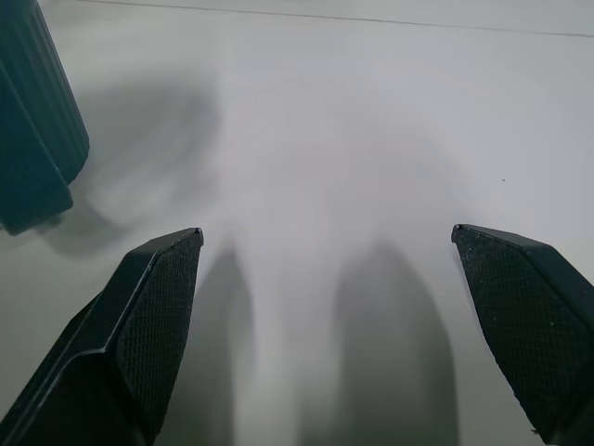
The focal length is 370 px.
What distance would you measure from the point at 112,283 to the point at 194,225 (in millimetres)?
61

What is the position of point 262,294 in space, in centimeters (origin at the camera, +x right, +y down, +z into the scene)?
(-0.9, 2.1, 10.8)

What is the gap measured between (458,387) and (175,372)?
0.07m

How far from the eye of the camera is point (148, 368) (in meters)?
0.07

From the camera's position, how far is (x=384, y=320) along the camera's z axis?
10.3cm

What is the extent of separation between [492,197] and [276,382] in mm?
105

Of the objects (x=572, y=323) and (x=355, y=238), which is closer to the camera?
(x=572, y=323)

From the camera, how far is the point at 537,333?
0.07 metres

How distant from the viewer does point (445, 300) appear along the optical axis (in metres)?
0.11

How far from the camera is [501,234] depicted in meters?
0.08

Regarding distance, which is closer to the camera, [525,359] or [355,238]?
[525,359]

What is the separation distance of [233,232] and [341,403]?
62 mm

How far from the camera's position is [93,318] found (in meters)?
0.06

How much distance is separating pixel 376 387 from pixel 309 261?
0.04 metres

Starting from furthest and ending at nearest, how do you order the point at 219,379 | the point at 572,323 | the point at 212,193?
the point at 212,193 > the point at 219,379 > the point at 572,323

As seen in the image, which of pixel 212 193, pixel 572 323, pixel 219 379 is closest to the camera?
pixel 572 323

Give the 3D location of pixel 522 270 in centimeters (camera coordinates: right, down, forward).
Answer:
(4.5, 0.9, 7.1)

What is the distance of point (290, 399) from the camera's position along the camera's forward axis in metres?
0.09

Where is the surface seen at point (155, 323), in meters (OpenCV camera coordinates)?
(-0.026, 0.019, 0.069)

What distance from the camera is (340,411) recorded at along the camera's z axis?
9.0 cm

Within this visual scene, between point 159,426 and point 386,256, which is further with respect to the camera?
point 386,256

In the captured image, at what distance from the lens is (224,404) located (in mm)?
90

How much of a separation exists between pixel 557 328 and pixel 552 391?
1.1 cm
